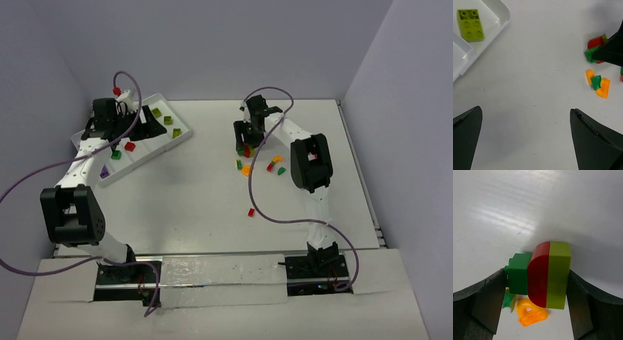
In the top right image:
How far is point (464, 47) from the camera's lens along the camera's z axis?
0.296m

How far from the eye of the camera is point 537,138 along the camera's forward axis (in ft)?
1.203

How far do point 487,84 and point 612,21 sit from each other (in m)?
0.386

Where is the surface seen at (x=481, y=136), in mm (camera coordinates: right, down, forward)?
(-95, 86, 310)

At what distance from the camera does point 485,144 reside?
31.3 cm

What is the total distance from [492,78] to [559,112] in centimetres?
16.1

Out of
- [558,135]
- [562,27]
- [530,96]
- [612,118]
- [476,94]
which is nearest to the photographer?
[476,94]

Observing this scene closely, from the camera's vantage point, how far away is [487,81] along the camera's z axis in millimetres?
322

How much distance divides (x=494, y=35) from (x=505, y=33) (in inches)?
1.28

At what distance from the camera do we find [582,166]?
115 millimetres

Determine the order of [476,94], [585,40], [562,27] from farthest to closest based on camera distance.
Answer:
1. [585,40]
2. [562,27]
3. [476,94]

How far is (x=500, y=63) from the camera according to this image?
1.106 feet

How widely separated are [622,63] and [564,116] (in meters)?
0.160

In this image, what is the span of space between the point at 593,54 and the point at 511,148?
0.260 meters

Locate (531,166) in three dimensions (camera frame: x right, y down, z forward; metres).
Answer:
(-0.012, 0.156, 0.356)

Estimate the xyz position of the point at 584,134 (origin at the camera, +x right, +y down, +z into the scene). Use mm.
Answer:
(27, 29, 111)

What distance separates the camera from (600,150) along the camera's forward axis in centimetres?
8.4

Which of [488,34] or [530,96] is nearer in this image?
[488,34]

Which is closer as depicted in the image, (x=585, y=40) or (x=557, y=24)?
(x=557, y=24)

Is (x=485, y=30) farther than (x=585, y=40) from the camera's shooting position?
No

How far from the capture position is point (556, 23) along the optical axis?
412 millimetres

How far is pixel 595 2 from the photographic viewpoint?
0.485m

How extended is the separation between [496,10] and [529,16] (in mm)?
74
